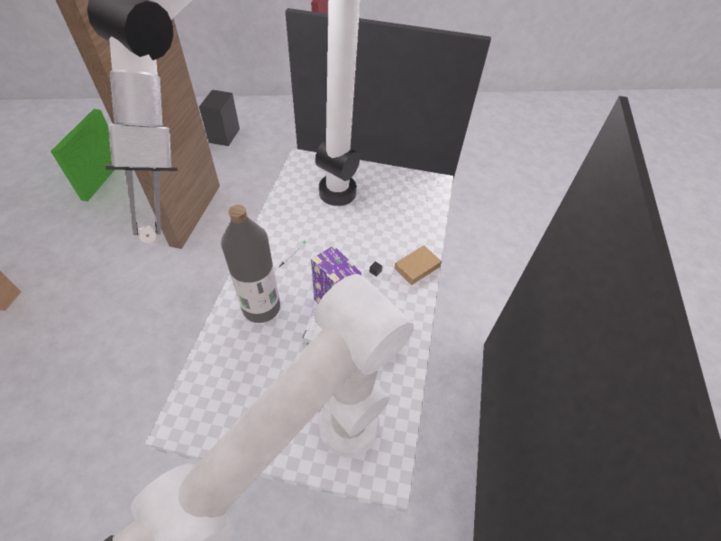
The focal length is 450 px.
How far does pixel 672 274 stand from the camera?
737 mm

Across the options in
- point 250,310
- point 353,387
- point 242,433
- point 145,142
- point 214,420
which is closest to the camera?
point 242,433

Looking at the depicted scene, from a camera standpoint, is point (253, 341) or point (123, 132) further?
point (253, 341)

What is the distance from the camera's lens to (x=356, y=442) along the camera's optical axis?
2.699ft

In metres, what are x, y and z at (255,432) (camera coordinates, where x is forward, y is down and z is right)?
(0.541, 0.196, -0.127)

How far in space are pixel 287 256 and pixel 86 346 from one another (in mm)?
1382

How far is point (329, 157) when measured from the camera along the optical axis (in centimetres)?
114.0

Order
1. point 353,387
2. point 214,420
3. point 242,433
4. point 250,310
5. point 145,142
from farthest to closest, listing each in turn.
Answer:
point 250,310
point 214,420
point 145,142
point 353,387
point 242,433

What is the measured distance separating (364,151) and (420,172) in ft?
0.680

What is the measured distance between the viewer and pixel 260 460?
1.787ft

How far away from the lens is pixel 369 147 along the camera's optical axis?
141.1 cm

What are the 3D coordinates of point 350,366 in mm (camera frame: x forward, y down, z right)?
(553, 119, -13)

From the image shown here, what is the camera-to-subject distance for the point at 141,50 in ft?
2.178

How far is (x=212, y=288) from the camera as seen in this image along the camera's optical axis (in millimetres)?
2182

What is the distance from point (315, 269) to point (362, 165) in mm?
529

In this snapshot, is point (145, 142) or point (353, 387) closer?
point (353, 387)

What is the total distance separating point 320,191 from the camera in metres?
1.230

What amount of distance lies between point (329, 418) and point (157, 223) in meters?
0.470

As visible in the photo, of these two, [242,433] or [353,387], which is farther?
[353,387]

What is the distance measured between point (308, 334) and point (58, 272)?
199.6cm

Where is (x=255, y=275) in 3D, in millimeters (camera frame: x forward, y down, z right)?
(870, 10, -204)

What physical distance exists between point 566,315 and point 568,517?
0.455 meters

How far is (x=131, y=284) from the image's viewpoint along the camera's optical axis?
2.176 meters
